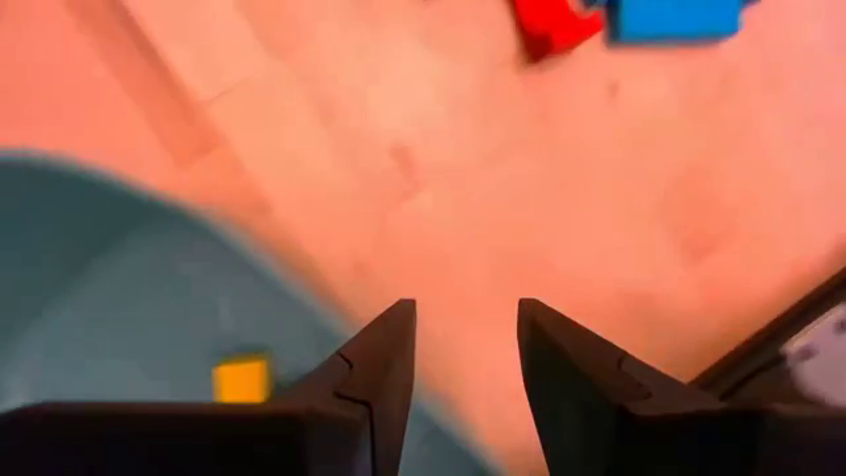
Numbering the items starting from the image's right edge, which gets number 1, the yellow block located at x=242, y=374 or the blue bar block located at x=651, y=20?
The blue bar block.
Suppose the picture were reflected as in a mirror. Where would the gripper sit relative to the blue bar block located at x=651, y=20, right or left?
Right.
